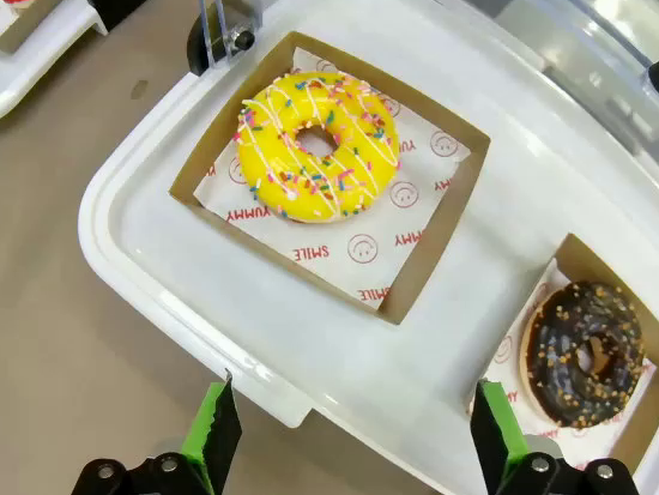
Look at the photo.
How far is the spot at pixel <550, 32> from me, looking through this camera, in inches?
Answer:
Roughly 11.1 in.
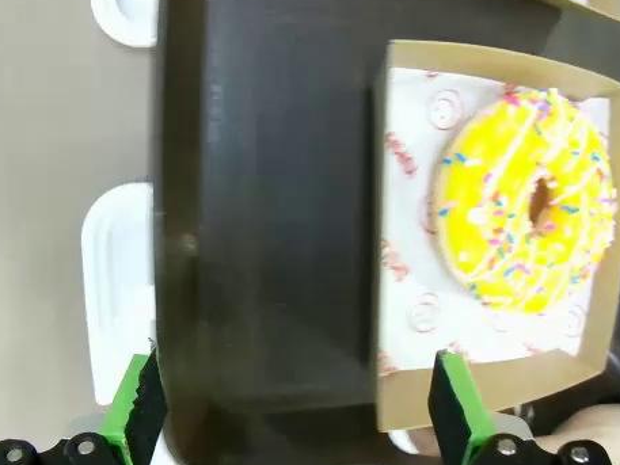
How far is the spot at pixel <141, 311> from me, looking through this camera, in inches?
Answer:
Roughly 15.0 in.
